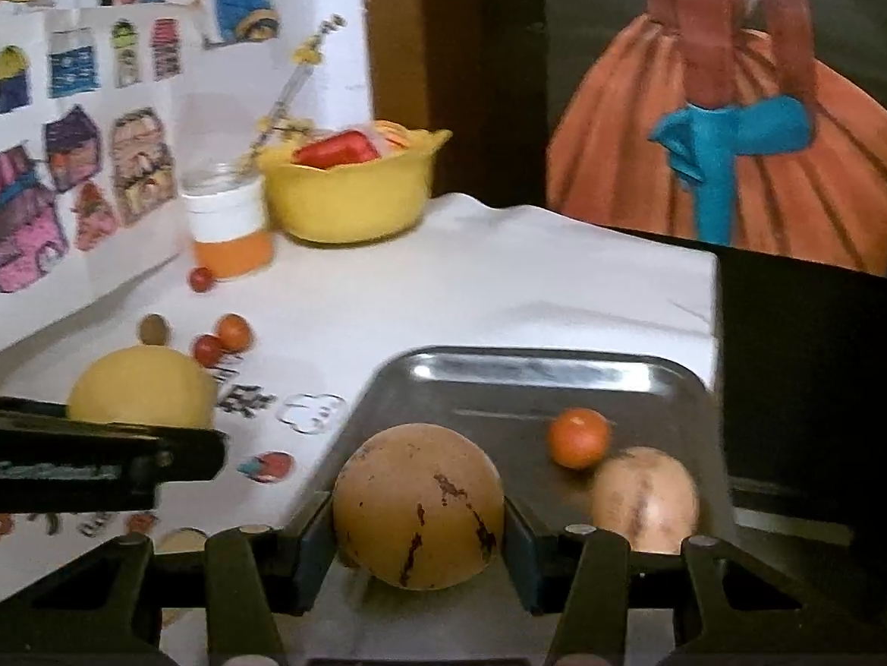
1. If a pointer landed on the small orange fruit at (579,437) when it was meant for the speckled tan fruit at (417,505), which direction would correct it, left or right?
left
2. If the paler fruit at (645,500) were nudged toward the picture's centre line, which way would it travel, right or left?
left
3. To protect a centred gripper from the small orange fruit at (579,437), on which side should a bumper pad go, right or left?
right
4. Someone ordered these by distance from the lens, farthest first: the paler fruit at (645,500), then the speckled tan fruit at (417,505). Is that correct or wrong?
correct
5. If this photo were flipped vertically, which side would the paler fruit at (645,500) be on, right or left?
right
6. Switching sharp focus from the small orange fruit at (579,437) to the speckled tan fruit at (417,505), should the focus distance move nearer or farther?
nearer
